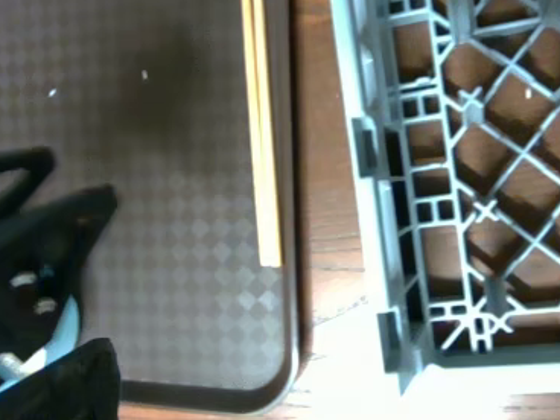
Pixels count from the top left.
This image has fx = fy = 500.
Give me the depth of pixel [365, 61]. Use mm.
241 millimetres
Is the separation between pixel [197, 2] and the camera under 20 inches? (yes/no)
yes
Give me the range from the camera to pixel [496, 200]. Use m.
0.295 metres
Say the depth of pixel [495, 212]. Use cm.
28.7 centimetres
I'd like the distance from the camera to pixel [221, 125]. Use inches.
14.5 inches
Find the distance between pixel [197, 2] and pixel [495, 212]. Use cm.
25.8 centimetres
